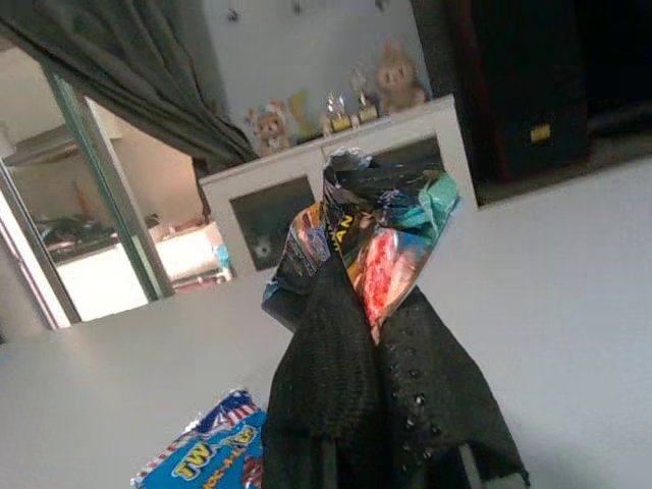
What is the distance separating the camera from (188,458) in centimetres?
22.3

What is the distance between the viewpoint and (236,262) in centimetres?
111.2

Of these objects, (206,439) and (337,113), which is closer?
(206,439)

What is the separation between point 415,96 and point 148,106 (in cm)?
80.7

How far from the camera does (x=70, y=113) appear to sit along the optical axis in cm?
135.7

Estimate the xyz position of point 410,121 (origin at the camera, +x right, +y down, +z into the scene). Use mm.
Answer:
(199, -304, 1004)

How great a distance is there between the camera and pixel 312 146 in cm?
103.9

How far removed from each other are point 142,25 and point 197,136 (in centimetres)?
34.8

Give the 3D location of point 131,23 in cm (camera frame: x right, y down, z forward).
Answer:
(-58.6, -66.6, 122.2)

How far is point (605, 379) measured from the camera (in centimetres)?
23.7

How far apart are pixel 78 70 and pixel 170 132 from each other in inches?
12.97

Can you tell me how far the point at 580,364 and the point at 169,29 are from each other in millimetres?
1361

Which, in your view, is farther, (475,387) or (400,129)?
(400,129)

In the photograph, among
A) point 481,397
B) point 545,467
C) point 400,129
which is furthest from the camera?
point 400,129

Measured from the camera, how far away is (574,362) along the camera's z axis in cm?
25.8

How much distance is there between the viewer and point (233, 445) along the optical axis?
0.755ft

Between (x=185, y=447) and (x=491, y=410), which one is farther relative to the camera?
(x=185, y=447)

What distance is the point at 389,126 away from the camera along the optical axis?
1016 millimetres

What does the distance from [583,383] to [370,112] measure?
1091mm

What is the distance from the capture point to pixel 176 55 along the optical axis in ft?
3.96

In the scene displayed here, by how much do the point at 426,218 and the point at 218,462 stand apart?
7.86 inches

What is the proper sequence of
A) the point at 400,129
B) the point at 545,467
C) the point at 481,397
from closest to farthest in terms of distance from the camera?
the point at 481,397 < the point at 545,467 < the point at 400,129

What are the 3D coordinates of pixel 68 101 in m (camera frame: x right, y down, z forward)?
(-0.855, -0.479, 1.350)
